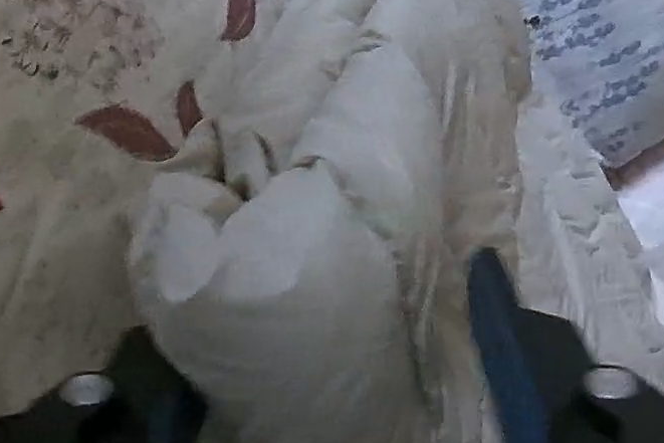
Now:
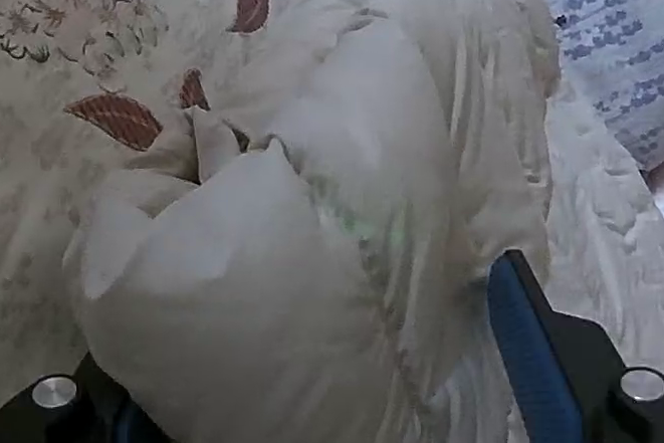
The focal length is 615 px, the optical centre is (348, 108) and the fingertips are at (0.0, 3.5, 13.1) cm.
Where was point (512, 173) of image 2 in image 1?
[487, 181]
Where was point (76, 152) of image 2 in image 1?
[85, 162]
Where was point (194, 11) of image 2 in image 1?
[187, 22]
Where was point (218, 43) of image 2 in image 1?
[210, 53]
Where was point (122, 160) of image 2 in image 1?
[129, 166]
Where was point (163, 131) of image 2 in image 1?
[171, 138]
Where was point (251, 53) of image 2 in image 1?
[244, 63]
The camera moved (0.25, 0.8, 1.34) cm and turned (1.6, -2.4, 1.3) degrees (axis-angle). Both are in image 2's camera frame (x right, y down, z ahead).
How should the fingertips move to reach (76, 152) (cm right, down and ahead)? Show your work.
In image 1: (85, 162)
Lens distortion: significant, but it mostly cancels in the depth
With the camera's turn undone = (85, 162) rotated by (-1.6, 2.4, -1.3) degrees = (116, 184)
Shift in x = 116 - 76 = 40 px
Pixels from centre = 116 - 348 = -232 px
Depth = (focal length · move right - pixels from centre · move ahead) / shift = (615 · 0.25 - (-232) · 1.34) / 40 = (153.75 - (-310.88)) / 40 = 464.63 / 40 = 11.6 cm
Right of the camera ≈ -5.5 cm
Down from the camera ≈ 0.9 cm
From the fingertips = (right, down, depth) - fingertips = (-5.5, 0.9, 11.6) - (0.0, 3.5, 13.1) = (-5.5, -2.6, -1.5) cm
Would closing now pinch that exact spot? no
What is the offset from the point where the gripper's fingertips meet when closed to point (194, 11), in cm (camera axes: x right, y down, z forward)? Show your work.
In image 1: (187, 22)
Lens distortion: small
With the camera's turn undone = (187, 22) rotated by (-1.6, 2.4, -1.3) degrees = (213, 44)
Shift in y = 44 - 11 = 33 px
Pixels from centre = 44 - 108 = -64 px
Depth = (focal length · move down - pixels from centre · move ahead) / shift = (615 · 0.8 - (-64) · 1.34) / 33 = (492 - (-85.76)) / 33 = 577.76 / 33 = 17.5 cm
Right of the camera = (x - centre x) · depth / focal length = (194 - 348) · 17.5 / 615 = -4.4 cm
Down from the camera = (y - centre y) · depth / focal length = (11 - 108) · 17.5 / 615 = -2.8 cm
From the fingertips = (right, down, depth) - fingertips = (-4.4, -2.8, 17.5) - (0.0, 3.5, 13.1) = (-4.4, -6.3, 4.4) cm
Would closing now pinch that exact spot? no
